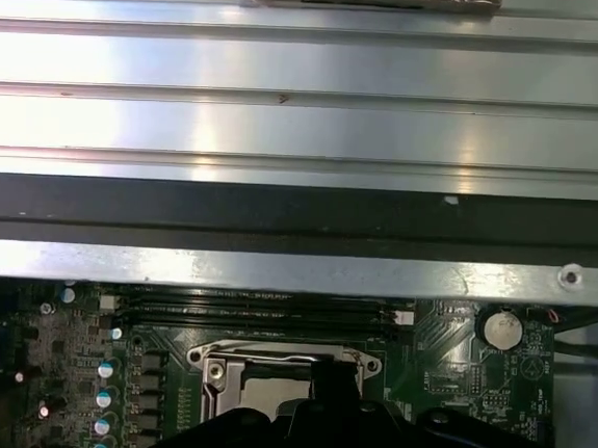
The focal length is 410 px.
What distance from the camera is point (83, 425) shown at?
0.221 meters

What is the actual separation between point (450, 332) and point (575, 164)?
5.09 inches

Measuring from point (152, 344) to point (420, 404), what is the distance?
146mm

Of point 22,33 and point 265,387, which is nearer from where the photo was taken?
point 265,387

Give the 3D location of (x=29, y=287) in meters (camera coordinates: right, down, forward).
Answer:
(-0.147, 0.035, 0.226)

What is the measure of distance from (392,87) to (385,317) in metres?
0.137

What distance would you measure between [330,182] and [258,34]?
10.2 centimetres

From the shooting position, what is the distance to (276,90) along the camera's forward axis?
0.832ft

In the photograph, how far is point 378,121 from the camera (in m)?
0.250

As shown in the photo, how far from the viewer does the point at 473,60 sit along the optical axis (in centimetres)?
24.9

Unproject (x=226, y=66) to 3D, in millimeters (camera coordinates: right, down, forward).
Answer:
(-45, -97, 253)

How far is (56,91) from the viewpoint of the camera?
0.836 feet

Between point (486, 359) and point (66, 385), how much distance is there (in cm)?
22.5

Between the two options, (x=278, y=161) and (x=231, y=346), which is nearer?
(x=231, y=346)

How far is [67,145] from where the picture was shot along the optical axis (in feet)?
0.832

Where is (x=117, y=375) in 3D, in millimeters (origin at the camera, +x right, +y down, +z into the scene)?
(-97, 81, 221)

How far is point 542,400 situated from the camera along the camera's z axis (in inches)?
8.43

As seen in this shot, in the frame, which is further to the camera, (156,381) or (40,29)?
(40,29)

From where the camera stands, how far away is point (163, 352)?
0.220 metres

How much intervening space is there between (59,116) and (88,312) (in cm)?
12.3

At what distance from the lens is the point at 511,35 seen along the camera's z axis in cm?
24.9
